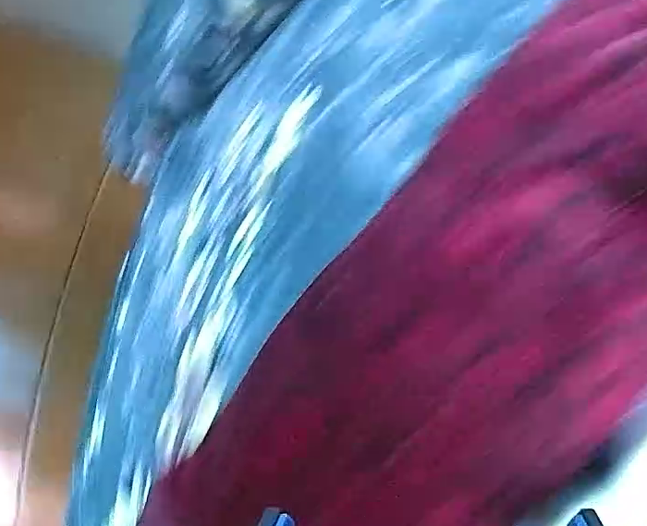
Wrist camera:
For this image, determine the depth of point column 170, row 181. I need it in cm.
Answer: 100.9cm
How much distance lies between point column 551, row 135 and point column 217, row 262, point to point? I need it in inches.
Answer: 15.0in
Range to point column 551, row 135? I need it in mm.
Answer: 171mm
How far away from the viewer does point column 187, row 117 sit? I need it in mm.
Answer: 1125mm
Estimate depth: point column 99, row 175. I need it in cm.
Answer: 230.0cm
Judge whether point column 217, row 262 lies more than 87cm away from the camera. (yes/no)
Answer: no
